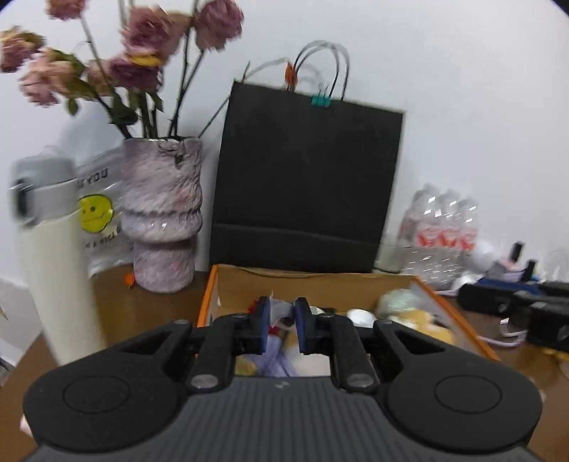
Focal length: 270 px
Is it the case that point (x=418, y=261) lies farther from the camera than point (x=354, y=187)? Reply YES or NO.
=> YES
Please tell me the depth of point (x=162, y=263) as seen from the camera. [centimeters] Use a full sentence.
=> Seen from the camera, point (x=162, y=263) lies at a depth of 38.2 cm.
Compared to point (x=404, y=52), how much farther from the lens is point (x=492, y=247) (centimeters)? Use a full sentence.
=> Behind point (x=404, y=52), at a greater camera distance, sits point (x=492, y=247), by 11.0 cm.
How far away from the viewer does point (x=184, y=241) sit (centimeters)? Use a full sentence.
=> In this image, the depth of point (x=184, y=241) is roughly 39.6 cm.
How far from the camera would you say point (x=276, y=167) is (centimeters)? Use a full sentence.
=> The distance from the camera to point (x=276, y=167) is 35.4 cm.
